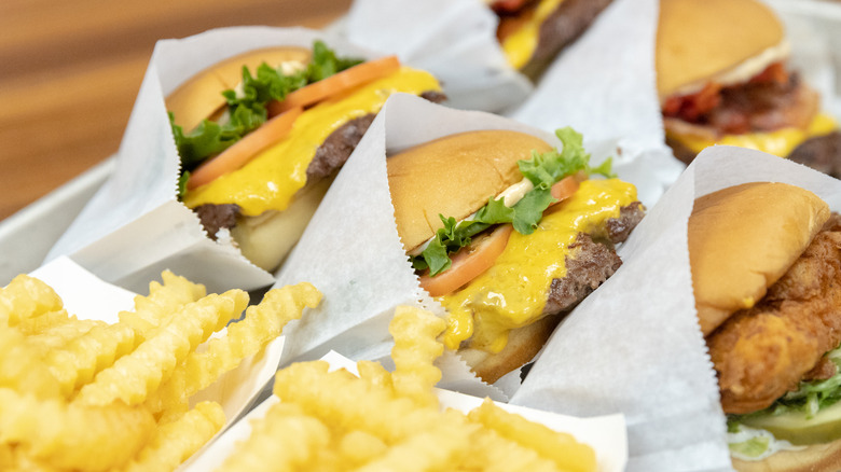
A grasp on the crinkle-cut fry located at <237, 343> requires a jaw opening of about 1 centimeter.
Physically, the crinkle-cut fry located at <237, 343> is about 6 centimeters in length.
From where the picture was taken, the melted yellow cheese located at <301, 147> is about 39 centimeters away.
